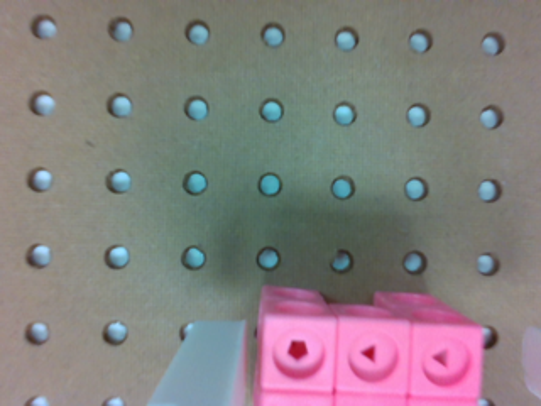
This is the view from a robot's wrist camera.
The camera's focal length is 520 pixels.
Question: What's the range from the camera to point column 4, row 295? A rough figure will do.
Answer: 172 millimeters.

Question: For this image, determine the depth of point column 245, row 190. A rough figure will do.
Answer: 175 millimeters.

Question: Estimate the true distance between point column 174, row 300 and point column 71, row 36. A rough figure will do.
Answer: 94 millimeters.

